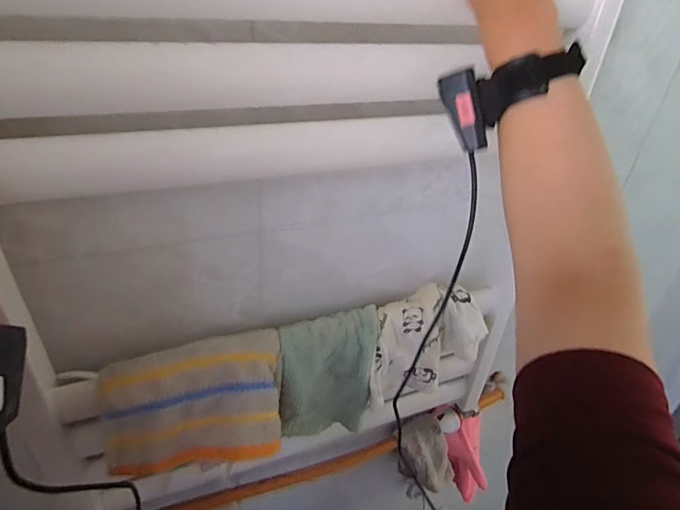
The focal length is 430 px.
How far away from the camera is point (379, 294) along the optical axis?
0.61 m

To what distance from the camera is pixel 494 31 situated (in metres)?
0.34

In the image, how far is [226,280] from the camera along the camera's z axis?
0.51 meters

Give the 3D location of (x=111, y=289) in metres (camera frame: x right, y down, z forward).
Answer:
(-0.242, 0.036, 0.453)

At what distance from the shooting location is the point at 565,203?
0.31 meters

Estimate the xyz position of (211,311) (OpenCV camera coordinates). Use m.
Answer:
(-0.156, 0.068, 0.522)

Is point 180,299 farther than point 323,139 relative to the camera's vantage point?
Yes

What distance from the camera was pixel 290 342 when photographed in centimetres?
51.1

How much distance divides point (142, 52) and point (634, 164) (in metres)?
0.70

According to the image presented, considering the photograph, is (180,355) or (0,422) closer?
(0,422)

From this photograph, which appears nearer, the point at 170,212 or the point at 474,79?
the point at 474,79

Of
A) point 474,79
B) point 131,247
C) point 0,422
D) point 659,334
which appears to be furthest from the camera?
point 659,334

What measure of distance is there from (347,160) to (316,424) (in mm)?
343

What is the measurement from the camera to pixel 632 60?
556mm

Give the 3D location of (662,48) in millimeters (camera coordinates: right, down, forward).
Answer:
(420, -269, 557)

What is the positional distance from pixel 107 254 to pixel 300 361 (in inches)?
9.56

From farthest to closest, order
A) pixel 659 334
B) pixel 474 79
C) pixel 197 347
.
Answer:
pixel 659 334, pixel 197 347, pixel 474 79

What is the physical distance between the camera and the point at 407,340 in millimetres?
568

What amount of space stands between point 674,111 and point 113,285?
78.5cm

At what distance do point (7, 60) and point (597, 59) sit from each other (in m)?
0.53

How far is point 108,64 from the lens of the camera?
13.74 inches

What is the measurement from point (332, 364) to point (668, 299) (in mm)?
1065

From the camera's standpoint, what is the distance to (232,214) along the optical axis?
46.9 cm
